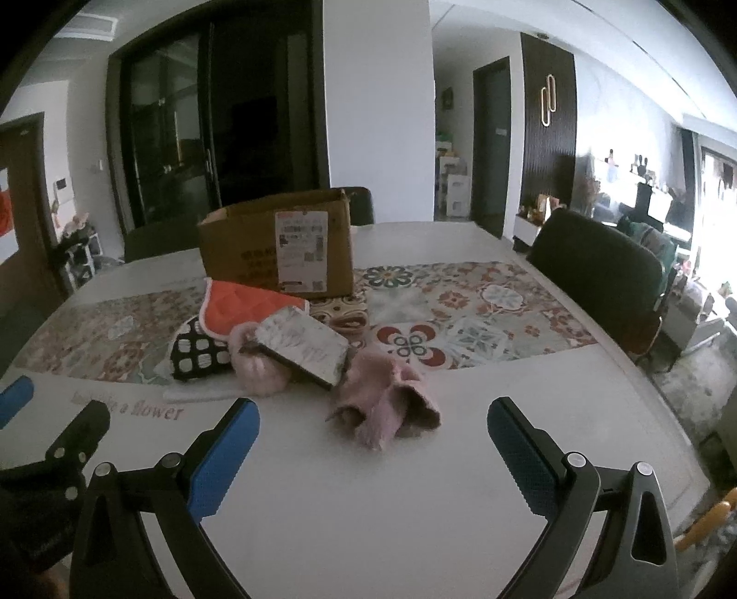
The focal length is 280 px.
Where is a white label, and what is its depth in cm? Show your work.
Position in the image: (300, 231)
Edges: (276, 252), (326, 252)
Size in pixels = 326 - 276 = 50 px
Physical size ≈ 7.5 cm
Distance = focal length × physical size / size in pixels = 280 × 7.5 / 50 = 42.0 cm
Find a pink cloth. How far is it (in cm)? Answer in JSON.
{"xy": [382, 394], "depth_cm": 23.5}
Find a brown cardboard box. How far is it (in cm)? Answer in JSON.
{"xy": [239, 250], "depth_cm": 38.2}
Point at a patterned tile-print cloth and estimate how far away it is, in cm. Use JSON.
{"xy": [464, 314], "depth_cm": 40.9}
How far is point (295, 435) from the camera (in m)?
0.250
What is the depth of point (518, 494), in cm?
18.5
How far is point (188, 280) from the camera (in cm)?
55.9
